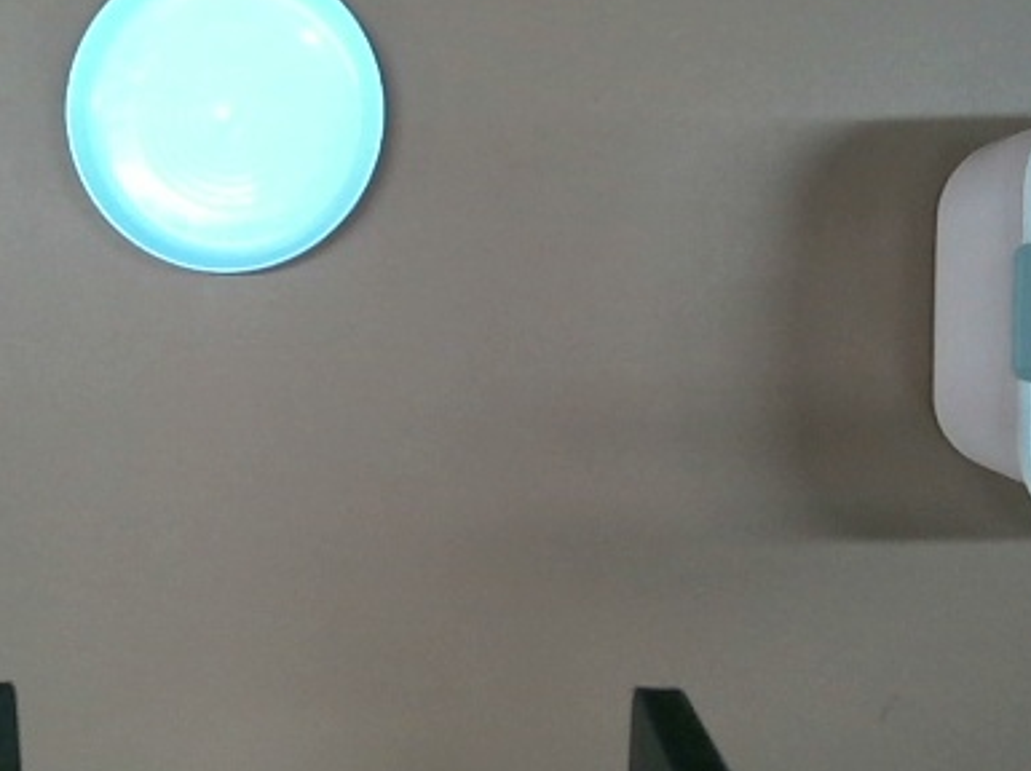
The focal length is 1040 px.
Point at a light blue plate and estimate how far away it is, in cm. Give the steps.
Location: (223, 100)
Opposite edges: (68, 111), (381, 111)
Apparent span = 381 - 68 = 313 px
Actual span ≈ 18.4 cm
Distance = focal length · actual span / apparent span = 1040 · 18.4 / 313 = 61.1 cm
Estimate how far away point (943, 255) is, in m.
0.607
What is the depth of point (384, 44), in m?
0.619
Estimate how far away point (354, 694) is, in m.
0.645
